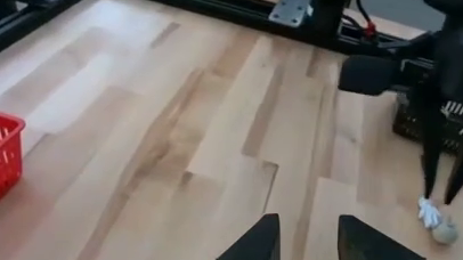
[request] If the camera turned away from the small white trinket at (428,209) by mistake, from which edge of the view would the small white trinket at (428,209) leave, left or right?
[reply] right
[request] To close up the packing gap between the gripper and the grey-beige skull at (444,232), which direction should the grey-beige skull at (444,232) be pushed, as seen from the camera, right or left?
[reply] left
